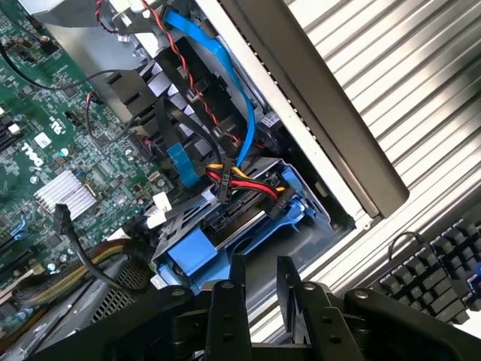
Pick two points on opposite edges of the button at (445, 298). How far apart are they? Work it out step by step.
Physical size ~ 4.1 cm
Opposite edges: (430, 310), (455, 291)
Size in the image = sqrt((455 - 430)**2 + (310 - 291)**2) = 31 px
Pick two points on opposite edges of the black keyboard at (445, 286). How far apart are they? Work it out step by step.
Physical size ~ 12.2 cm
Opposite edges: (411, 244), (468, 314)
Size in the image = sqrt((468 - 411)**2 + (314 - 244)**2) = 90 px
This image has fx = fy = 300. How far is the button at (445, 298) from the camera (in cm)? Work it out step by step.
Distance = focal length * physical size / size in the image = 300 * 4.1 / 31 = 39.7 cm
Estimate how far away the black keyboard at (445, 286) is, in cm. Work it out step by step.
Distance = focal length * physical size / size in the image = 300 * 12.2 / 90 = 40.7 cm
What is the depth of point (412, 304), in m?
0.372
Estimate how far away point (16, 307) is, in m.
0.314
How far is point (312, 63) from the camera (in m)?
0.183
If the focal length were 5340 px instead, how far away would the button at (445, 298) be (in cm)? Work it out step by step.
Distance = focal length * physical size / size in the image = 5340 * 4.1 / 31 = 706.3 cm
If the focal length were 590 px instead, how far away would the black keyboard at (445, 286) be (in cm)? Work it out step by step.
Distance = focal length * physical size / size in the image = 590 * 12.2 / 90 = 80.0 cm
